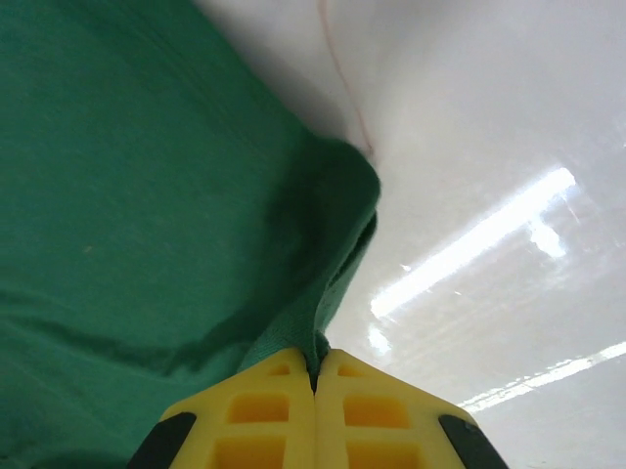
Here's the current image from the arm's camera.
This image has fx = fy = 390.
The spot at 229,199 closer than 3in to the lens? Nope.
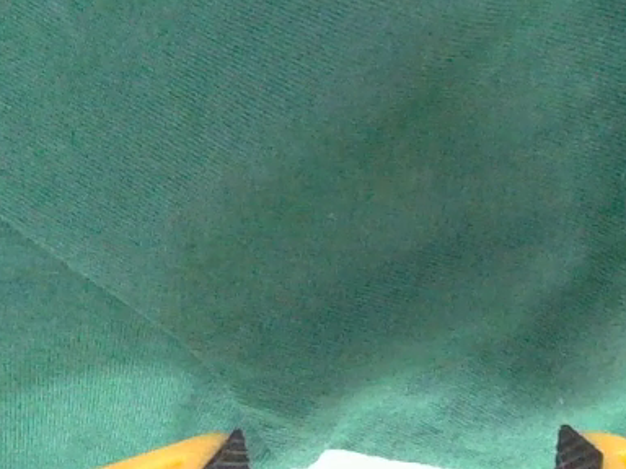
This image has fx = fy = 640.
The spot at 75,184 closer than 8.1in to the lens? Yep.
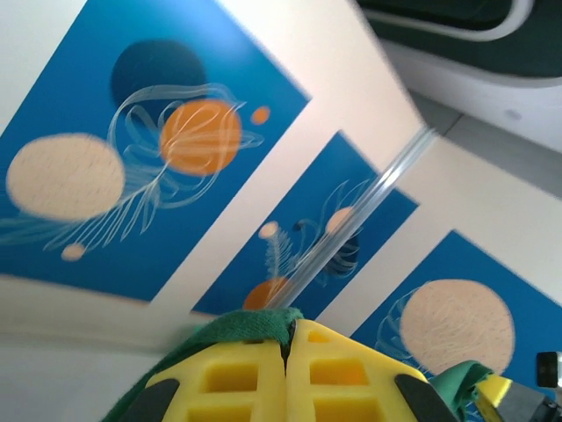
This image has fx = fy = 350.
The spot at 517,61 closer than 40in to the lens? Nope.
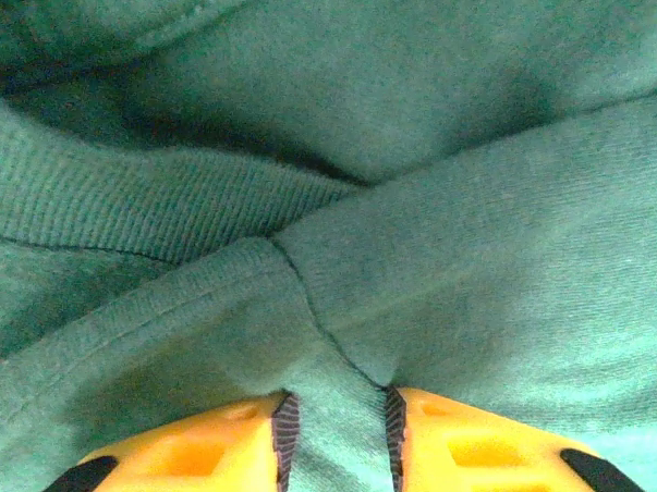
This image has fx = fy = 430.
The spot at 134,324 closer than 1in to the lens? Nope.
